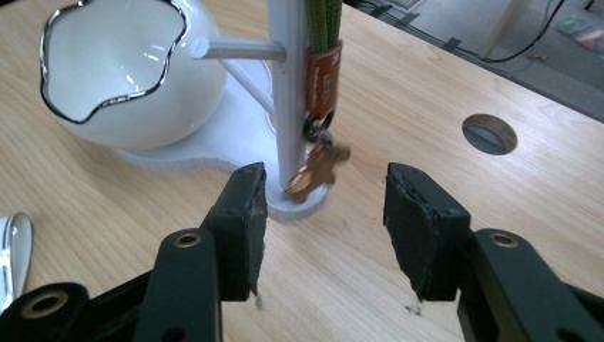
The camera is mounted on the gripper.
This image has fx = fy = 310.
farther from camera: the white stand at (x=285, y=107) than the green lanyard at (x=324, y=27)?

yes

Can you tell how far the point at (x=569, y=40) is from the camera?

roughly 1.382 metres

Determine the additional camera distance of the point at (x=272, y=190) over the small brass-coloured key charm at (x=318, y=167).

roughly 0.037 metres

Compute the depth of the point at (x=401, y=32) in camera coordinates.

roughly 0.367 metres

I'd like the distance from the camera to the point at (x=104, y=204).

roughly 0.246 metres

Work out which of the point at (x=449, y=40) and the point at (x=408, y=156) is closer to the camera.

the point at (x=408, y=156)

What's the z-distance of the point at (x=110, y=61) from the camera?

roughly 0.272 metres

